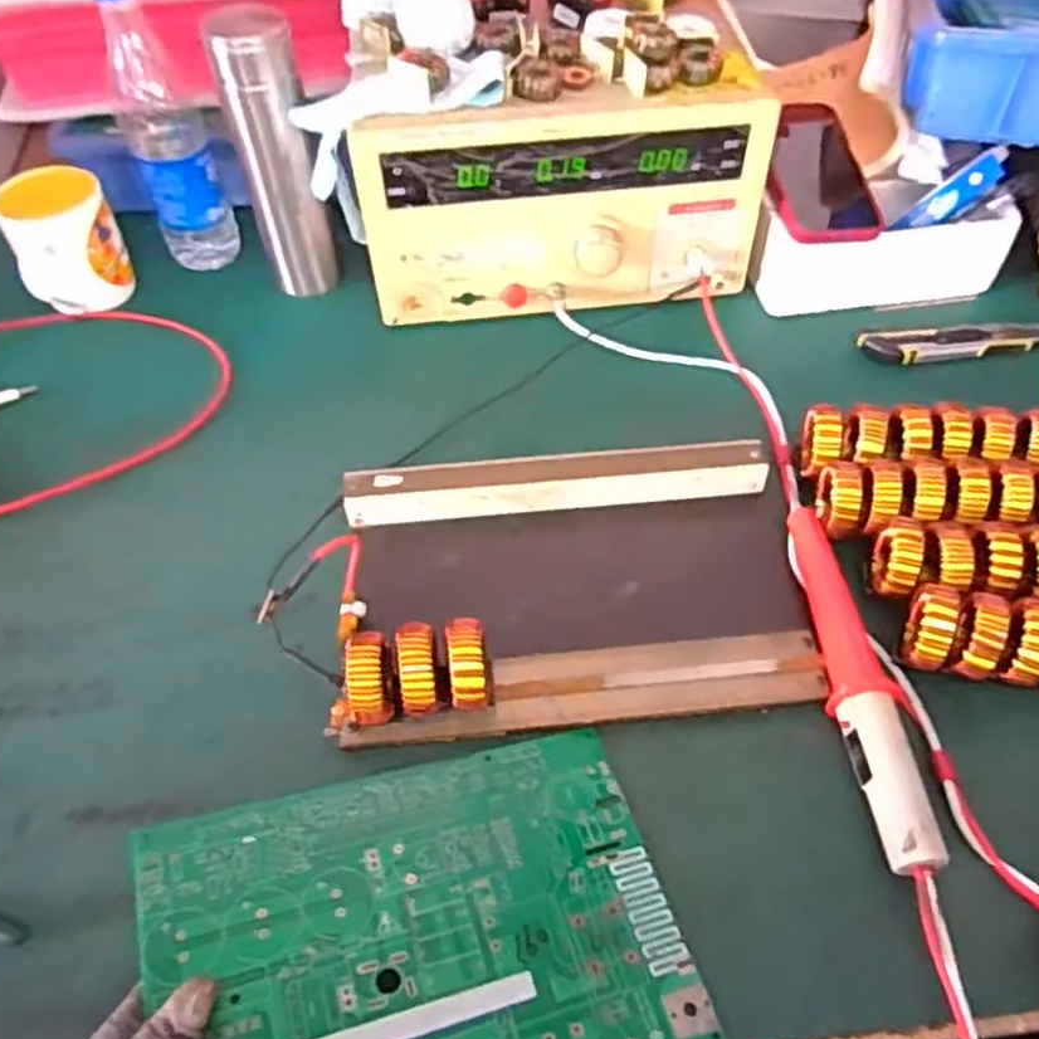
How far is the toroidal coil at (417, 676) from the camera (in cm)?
49.1
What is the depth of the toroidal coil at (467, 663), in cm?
49.3
